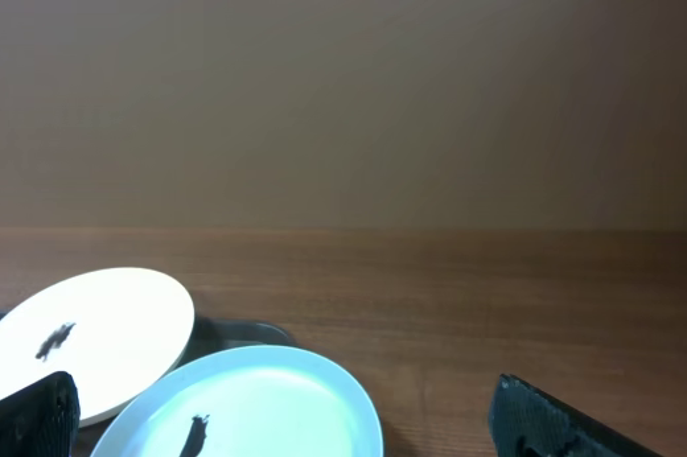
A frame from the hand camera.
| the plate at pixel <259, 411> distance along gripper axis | 0.157 m |
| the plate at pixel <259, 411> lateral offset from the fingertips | left: 0.019 m |
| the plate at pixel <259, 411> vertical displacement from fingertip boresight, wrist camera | down: 0.173 m |
